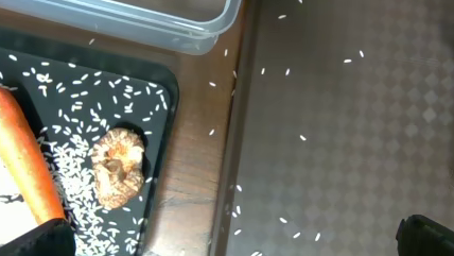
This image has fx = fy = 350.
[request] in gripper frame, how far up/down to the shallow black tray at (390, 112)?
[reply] Move 7.2 cm down.
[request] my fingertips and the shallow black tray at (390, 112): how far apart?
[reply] Approximately 28.0 cm.
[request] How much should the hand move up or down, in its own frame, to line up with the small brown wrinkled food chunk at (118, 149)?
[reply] Go 7.8 cm down.
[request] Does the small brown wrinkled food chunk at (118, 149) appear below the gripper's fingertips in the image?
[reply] No.
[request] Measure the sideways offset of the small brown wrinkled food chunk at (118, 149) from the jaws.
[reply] About 9.7 cm left, I think.
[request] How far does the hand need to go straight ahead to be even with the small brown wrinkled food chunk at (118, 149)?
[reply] Approx. 16.9 cm.
